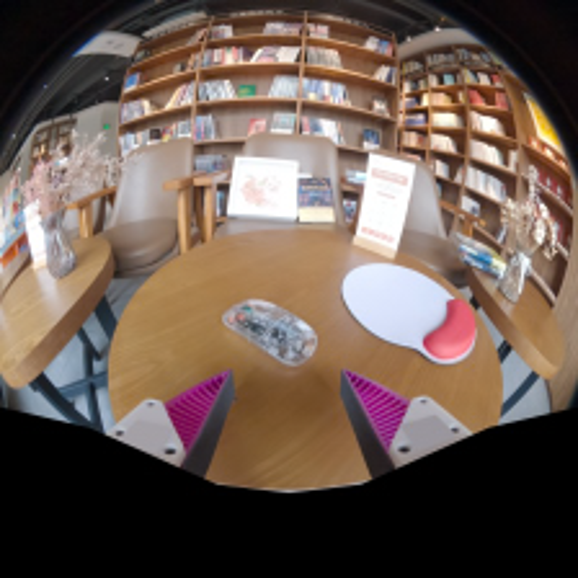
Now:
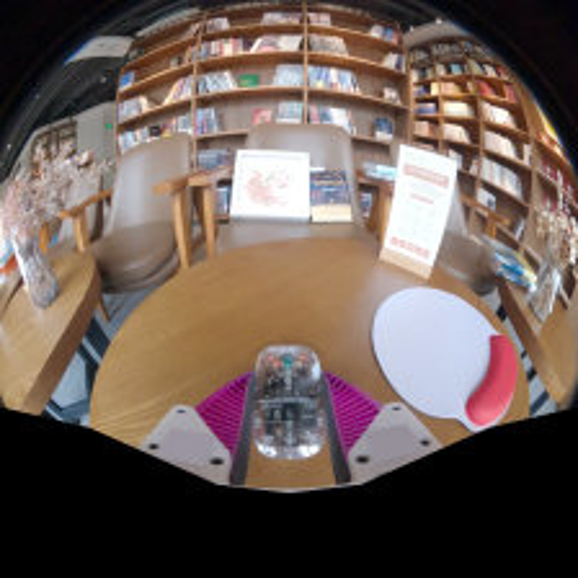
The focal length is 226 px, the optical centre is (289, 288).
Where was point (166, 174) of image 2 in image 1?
[169, 174]
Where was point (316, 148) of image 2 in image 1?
[305, 157]
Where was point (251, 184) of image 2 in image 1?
[246, 187]
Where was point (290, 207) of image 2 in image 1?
[279, 208]
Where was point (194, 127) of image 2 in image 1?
[193, 133]
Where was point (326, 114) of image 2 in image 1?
[317, 125]
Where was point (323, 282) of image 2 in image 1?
[306, 257]
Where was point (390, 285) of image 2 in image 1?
[360, 261]
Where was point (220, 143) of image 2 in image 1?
[216, 149]
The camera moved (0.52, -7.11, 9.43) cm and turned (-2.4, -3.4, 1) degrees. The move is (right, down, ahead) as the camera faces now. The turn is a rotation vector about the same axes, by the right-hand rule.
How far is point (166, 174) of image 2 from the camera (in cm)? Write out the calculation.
Match in image 1: (169, 174)
Lens distortion: too large to triangulate
Depth by eye ≈ 81.2 cm
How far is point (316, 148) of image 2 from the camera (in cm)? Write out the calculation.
Match in image 1: (305, 157)
Lens distortion: too large to triangulate
Depth by eye ≈ 83.1 cm
